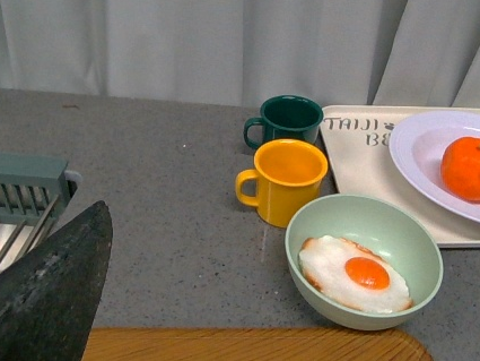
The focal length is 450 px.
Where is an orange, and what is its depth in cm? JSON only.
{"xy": [474, 163], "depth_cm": 49.8}
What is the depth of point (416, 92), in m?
0.670
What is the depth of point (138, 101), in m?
0.699
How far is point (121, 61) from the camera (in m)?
0.667
